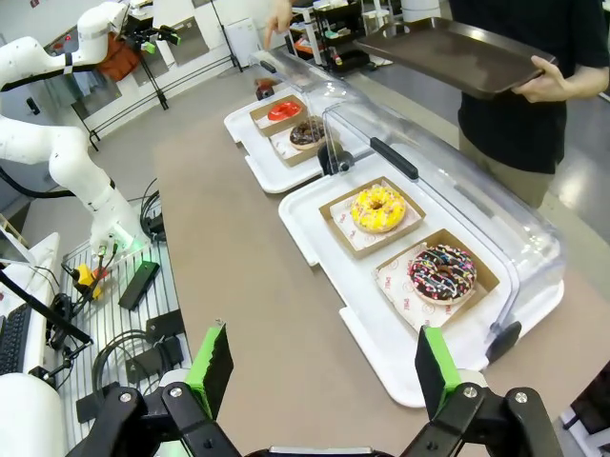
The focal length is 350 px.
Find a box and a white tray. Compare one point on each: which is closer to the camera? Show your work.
Box: pixel (360, 243), depth ~ 57.1 cm
White tray: pixel (384, 337), depth ~ 45.5 cm
Compare the depths: 45.5 < 57.1
Answer: white tray
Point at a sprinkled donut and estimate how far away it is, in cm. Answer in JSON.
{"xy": [443, 271], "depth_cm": 46.2}
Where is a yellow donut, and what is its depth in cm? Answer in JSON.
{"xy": [377, 208], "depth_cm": 58.5}
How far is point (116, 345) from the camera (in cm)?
71.5
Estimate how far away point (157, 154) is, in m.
1.015
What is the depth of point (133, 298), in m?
0.814
